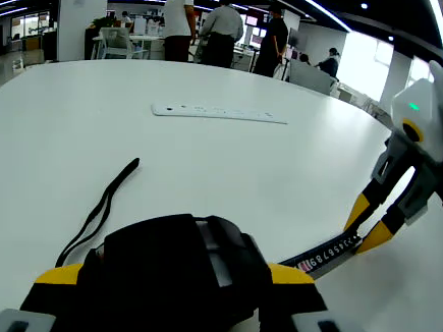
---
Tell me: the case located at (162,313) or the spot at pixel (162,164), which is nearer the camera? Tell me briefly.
That's the case located at (162,313).
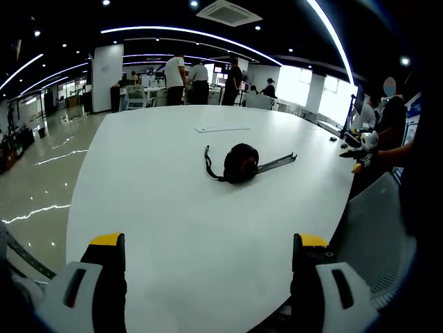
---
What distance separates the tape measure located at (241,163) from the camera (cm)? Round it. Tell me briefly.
It's about 31cm away.
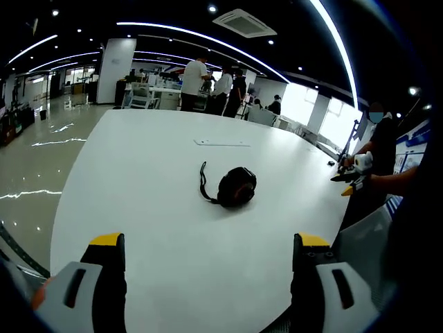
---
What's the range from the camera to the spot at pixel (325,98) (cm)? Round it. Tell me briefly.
The spot at pixel (325,98) sits about 418cm away.
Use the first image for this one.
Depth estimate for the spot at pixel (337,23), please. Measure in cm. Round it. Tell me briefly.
Close to 468cm.
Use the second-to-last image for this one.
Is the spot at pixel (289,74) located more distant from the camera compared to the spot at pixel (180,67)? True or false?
True.
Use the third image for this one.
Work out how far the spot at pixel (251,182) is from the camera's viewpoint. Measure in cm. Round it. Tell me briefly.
About 31cm.
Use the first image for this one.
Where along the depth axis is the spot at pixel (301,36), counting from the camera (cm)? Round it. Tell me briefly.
About 421cm from the camera.
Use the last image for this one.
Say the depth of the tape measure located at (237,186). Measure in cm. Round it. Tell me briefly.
It's about 30cm away.
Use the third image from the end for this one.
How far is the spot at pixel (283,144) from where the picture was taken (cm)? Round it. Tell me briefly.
Somewhere near 37cm.
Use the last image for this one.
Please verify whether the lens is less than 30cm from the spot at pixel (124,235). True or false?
True.
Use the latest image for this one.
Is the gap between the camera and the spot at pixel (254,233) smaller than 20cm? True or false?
False.
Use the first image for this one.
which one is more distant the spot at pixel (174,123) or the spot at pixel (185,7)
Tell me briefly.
The spot at pixel (185,7) is the more distant one.
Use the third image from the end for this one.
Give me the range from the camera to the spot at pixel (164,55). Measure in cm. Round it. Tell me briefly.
The camera is 246cm from the spot at pixel (164,55).
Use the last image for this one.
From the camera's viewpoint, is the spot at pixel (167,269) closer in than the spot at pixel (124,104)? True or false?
True.
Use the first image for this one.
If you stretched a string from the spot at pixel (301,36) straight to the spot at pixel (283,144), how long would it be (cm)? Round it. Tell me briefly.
approx 526cm
